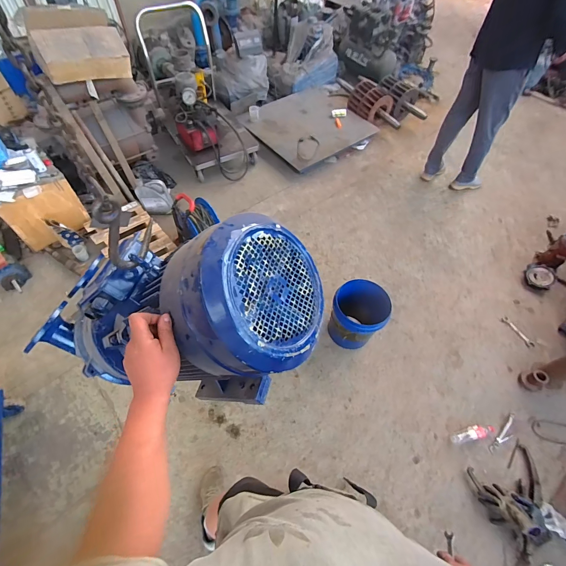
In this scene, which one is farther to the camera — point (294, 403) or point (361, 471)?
point (294, 403)

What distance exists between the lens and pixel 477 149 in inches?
94.35

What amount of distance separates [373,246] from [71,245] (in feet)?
7.401

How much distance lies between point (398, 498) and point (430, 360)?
76.8 centimetres

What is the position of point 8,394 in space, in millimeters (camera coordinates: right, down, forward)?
(-1664, 676, 1671)

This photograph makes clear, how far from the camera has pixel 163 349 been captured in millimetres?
466

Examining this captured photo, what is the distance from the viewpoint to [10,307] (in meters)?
1.939

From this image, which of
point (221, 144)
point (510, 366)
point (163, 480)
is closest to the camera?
point (163, 480)

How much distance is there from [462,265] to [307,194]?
4.261 feet

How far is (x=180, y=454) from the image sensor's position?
143.6cm

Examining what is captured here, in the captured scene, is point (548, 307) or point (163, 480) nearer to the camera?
point (163, 480)

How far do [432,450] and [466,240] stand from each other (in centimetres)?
155.5

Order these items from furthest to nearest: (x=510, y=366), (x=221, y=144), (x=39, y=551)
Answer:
(x=221, y=144) → (x=510, y=366) → (x=39, y=551)

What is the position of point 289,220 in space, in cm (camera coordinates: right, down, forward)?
(4.3, -49.9, 246.9)

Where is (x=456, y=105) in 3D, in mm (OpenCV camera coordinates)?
(1242, -1274, 2353)

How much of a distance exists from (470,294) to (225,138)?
216.8 centimetres

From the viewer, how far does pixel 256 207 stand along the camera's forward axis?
2567mm

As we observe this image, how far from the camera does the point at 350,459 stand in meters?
1.457

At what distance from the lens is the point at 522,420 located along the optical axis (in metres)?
1.617

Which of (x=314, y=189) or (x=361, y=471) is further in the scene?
(x=314, y=189)

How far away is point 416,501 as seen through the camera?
138.2 cm

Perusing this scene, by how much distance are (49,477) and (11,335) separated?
0.892 meters

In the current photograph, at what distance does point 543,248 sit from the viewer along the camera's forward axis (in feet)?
7.272
